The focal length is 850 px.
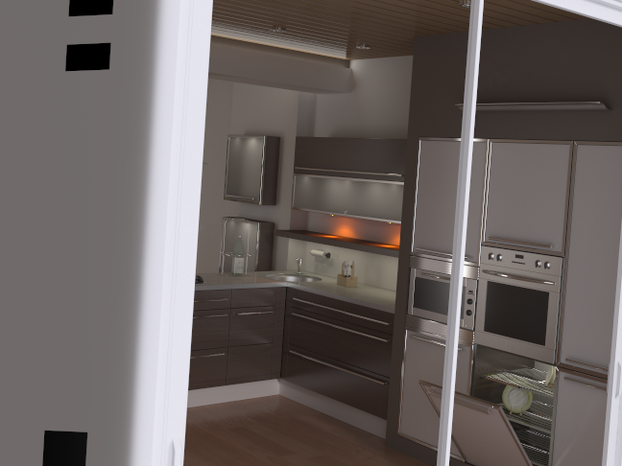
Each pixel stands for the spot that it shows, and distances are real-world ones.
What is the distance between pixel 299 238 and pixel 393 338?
1620mm

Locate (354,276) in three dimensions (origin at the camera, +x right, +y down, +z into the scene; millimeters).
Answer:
(352, 351, 6853)

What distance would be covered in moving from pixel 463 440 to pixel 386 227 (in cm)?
207

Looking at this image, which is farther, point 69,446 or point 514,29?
point 514,29

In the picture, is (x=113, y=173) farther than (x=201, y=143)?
No

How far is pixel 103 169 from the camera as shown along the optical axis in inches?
81.4

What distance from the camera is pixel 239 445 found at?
5.54 m

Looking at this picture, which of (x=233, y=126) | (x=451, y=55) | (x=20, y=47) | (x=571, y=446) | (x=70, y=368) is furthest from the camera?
(x=233, y=126)

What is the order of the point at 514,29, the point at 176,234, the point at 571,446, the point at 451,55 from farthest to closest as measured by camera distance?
the point at 451,55 > the point at 514,29 > the point at 571,446 > the point at 176,234

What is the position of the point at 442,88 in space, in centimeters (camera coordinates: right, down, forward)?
(82, -90, 526)

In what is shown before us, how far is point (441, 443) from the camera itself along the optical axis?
118 inches

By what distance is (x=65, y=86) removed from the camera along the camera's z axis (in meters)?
1.99

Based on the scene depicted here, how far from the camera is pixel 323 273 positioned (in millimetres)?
7171

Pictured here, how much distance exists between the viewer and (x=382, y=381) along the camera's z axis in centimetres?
575

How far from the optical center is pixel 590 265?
440cm

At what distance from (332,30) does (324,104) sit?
1.72m

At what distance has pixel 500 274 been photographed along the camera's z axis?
15.8 ft

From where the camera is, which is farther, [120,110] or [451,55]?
[451,55]

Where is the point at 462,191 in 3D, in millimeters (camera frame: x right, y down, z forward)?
(520, -143, 2897)

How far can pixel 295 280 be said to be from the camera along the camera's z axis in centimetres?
712

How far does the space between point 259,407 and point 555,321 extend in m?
2.63

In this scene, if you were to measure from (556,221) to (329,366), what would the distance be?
227 centimetres

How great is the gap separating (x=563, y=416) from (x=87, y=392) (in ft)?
10.3
